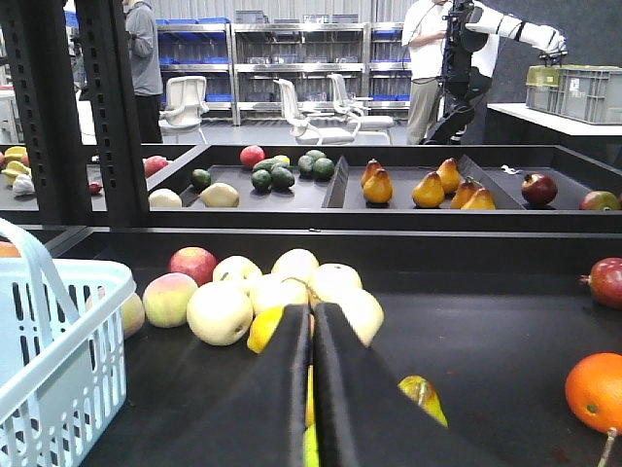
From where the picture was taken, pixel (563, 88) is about 229.6 centimeters away.
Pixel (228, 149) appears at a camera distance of 164.0 centimeters.
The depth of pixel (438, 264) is 85.0 centimeters.
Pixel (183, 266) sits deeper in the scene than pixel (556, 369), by 15.9 centimeters.
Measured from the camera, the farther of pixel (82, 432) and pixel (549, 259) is pixel (549, 259).
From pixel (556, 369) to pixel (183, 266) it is 53.1 centimeters.
